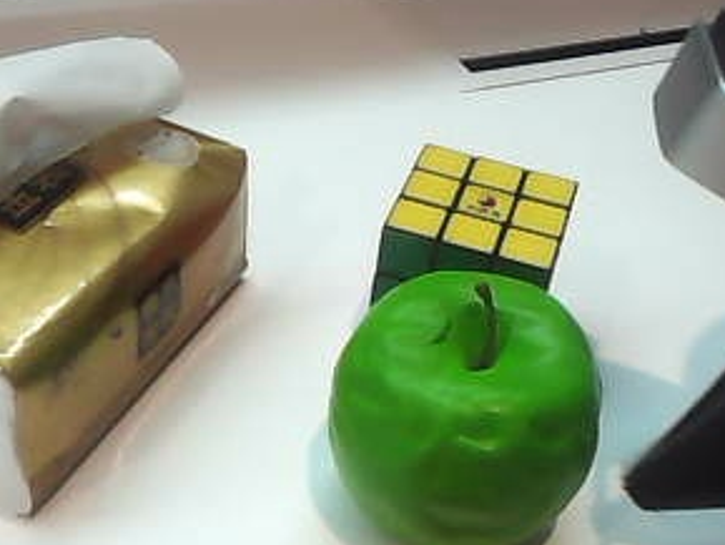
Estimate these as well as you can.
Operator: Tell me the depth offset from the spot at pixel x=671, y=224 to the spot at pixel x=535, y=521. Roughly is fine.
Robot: -18 centimetres.
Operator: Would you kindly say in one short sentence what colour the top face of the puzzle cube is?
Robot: The top face of the puzzle cube is yellow.
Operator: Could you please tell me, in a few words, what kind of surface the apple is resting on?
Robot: A plain white tabletop
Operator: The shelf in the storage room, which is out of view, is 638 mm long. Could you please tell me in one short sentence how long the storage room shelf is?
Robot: The storage room shelf is 638 mm long.
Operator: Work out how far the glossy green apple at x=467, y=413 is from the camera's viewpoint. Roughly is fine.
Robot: 29 centimetres.
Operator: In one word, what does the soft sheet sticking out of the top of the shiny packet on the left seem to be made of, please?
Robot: Paper
